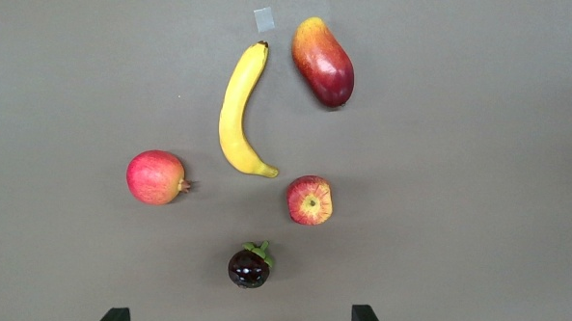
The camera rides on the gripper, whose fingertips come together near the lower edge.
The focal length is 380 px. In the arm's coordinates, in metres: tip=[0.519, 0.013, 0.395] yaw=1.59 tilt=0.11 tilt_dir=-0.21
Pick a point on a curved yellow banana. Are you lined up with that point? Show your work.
Curved yellow banana: at (239, 152)
Spot straight below the gripper: (266, 165)
Offset right in the picture ≈ -0.037 m
Offset up in the picture ≈ 0.021 m
Picture right, in the arm's axes = (cos(yaw), sin(yaw)) = (cos(1.59), sin(1.59)) = (-0.019, 1.000)
Picture up, in the arm's axes = (-sin(yaw), cos(yaw)) = (-1.000, -0.019)
Move = offset right × picture right + offset up × picture up = -0.037 × (-0.019, 1.000) + 0.021 × (-1.000, -0.019) = (-0.020, -0.037) m
Goal = tip + move = (0.519, 0.013) + (-0.020, -0.037) = (0.499, -0.024) m
Distance to move = √((-0.020)² + (-0.037)²) = 0.042 m
Lined up (within 0.02 m)? 0.042 ≥ 0.02, so no
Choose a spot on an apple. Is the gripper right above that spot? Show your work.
Apple: at (308, 193)
Spot straight below the gripper: (266, 165)
Offset right in the picture ≈ 0.056 m
Offset up in the picture ≈ -0.032 m
Picture right, in the arm's axes = (cos(yaw), sin(yaw)) = (cos(1.59), sin(1.59)) = (-0.019, 1.000)
Picture up, in the arm's axes = (-sin(yaw), cos(yaw)) = (-1.000, -0.019)
Move = offset right × picture right + offset up × picture up = 0.056 × (-0.019, 1.000) + (-0.032) × (-1.000, -0.019) = (0.031, 0.057) m
Goal = tip + move = (0.519, 0.013) + (0.031, 0.057) = (0.550, 0.070) m
Distance to move = √(0.031² + 0.057²) = 0.065 m
Lined up (within 0.02 m)? 0.065 ≥ 0.02, so no
